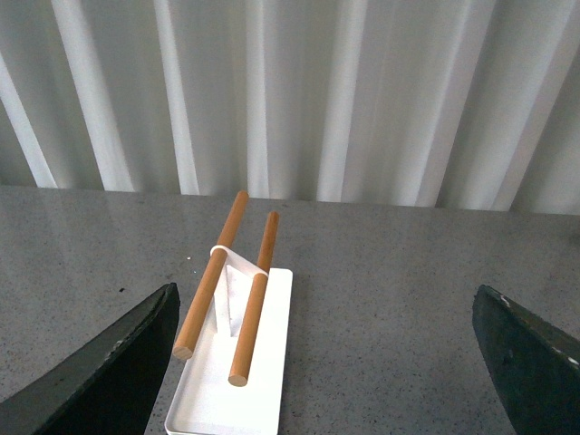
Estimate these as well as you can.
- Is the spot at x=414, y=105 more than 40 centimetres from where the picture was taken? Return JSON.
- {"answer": true}
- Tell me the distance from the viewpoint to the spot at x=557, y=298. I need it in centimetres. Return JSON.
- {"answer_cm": 51.8}
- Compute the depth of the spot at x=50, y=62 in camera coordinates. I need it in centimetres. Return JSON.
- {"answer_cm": 63.7}
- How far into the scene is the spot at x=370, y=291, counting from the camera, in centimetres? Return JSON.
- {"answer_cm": 51.3}
